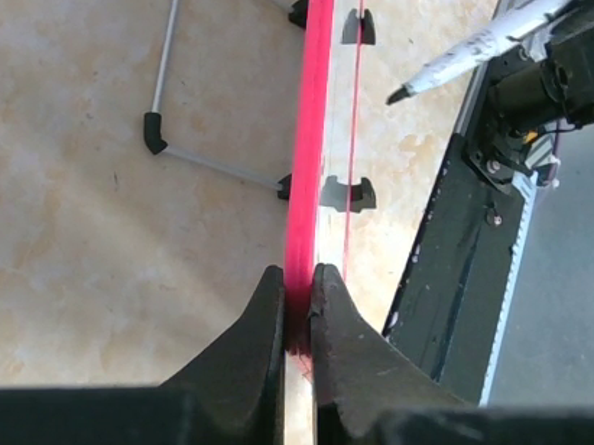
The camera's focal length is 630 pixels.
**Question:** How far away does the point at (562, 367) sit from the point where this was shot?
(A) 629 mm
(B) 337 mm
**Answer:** A

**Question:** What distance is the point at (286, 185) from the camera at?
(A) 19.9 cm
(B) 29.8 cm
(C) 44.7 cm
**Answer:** C

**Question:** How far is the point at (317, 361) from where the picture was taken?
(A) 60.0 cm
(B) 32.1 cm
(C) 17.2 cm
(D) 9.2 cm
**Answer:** D

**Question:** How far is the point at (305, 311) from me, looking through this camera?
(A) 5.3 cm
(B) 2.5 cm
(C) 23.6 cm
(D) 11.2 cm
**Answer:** D

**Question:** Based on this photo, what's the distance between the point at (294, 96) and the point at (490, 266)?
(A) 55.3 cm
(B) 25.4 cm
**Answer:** B

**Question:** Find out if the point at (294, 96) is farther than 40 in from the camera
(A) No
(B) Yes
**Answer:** A

